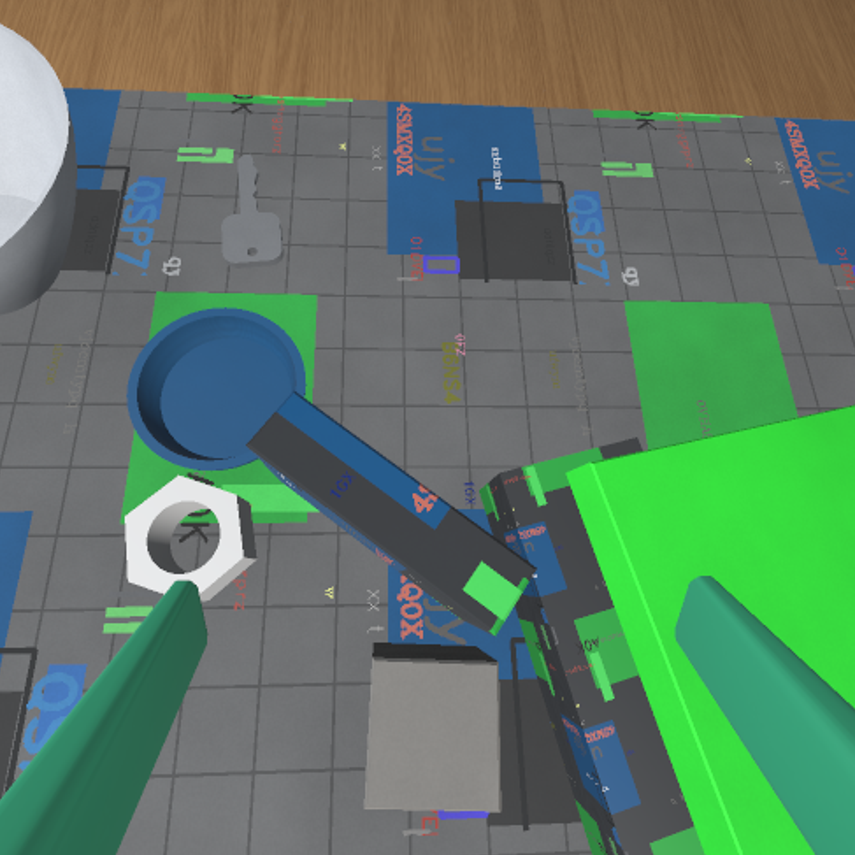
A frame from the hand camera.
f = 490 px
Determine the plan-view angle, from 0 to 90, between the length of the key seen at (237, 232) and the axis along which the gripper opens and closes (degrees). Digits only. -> 82
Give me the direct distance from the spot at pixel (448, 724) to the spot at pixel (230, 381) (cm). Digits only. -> 12.5
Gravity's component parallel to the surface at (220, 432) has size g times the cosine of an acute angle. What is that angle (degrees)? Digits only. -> 90
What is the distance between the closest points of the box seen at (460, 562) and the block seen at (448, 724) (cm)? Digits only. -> 0.8
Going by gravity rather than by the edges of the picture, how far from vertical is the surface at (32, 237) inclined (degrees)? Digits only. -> 22
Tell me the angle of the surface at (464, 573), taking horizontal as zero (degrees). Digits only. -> 0
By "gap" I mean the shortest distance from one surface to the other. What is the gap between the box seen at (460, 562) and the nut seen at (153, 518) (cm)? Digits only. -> 1.2
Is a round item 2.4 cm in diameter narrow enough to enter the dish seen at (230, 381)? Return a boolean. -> True
